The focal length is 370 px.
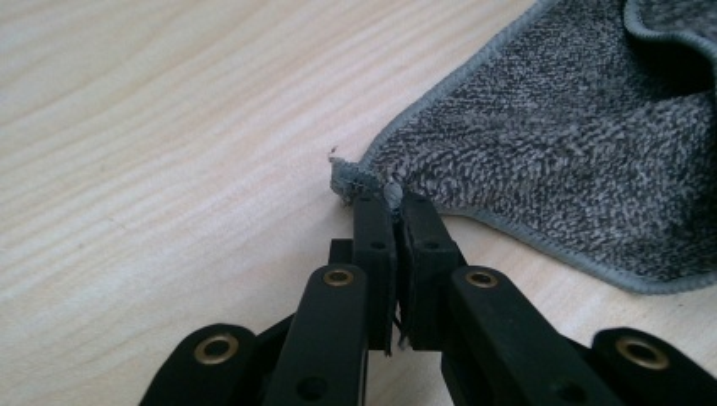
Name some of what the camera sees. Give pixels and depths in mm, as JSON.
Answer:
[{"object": "towel", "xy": [574, 159], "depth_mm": 99}]

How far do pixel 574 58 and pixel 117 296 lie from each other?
171 mm

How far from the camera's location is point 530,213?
3.94 inches

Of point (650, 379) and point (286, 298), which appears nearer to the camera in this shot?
point (650, 379)

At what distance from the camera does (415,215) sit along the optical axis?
0.285ft

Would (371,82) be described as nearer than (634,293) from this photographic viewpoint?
No

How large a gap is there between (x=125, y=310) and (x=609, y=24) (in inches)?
7.75

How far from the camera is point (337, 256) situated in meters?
0.083

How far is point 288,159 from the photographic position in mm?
128

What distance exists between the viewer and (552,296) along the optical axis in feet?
0.368

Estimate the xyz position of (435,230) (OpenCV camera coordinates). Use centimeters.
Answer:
(1.7, 0.6, 8.0)

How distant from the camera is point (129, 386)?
0.100m

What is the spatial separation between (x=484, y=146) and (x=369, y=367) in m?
0.070

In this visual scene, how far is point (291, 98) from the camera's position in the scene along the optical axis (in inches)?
5.43

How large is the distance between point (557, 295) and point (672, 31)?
98 mm

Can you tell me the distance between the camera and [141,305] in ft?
0.356

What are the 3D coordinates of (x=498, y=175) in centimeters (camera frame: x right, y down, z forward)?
(3.7, -0.8, 9.7)

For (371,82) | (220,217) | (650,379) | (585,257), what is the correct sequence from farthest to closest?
(371,82)
(220,217)
(585,257)
(650,379)
